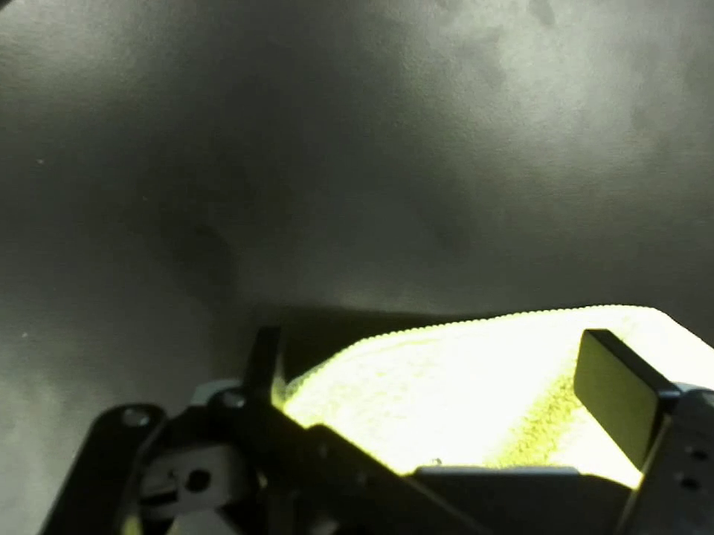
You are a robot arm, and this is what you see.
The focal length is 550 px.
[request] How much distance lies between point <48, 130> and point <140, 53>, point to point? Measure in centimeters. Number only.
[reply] 3.3
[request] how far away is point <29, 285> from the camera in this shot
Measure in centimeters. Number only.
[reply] 15.6
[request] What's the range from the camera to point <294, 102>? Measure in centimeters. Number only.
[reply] 16.3
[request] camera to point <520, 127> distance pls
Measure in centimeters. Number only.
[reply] 18.9
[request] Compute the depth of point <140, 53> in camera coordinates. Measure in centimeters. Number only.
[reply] 14.7
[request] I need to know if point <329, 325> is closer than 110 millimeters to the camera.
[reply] No.
